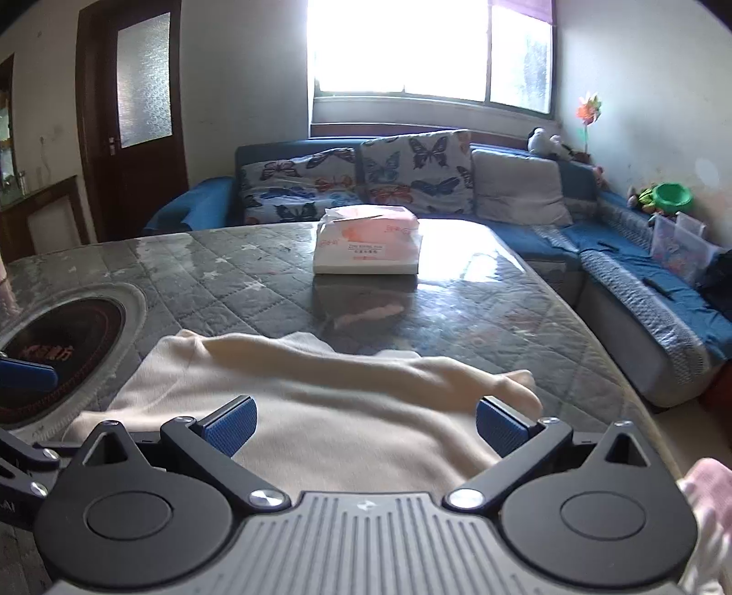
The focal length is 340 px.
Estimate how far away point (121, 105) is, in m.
1.644
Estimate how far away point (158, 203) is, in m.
1.958
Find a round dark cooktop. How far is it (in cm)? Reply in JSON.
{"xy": [72, 338], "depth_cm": 28.4}
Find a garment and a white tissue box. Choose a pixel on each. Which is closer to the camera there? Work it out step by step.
Garment: at (390, 422), depth ≈ 18.9 cm
White tissue box: at (359, 238), depth ≈ 36.9 cm
Compare the depths: 18.9 < 36.9
Closer to the camera: garment
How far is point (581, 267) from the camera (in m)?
1.359
